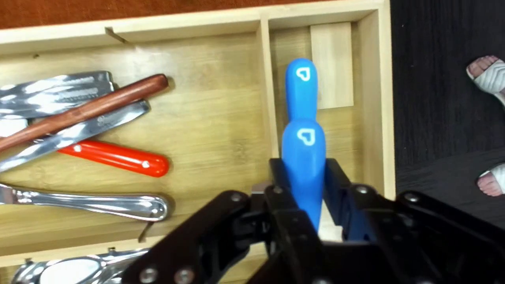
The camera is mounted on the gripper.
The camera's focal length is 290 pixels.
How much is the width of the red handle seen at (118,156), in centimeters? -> 1.7 cm.
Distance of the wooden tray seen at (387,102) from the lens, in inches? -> 8.1 in.
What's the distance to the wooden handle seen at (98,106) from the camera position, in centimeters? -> 21.5 cm.
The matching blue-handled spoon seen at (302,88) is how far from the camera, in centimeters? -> 20.0 cm.
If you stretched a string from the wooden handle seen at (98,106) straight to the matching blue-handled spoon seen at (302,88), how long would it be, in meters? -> 0.150 m.
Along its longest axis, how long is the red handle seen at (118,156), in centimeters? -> 7.7 cm.
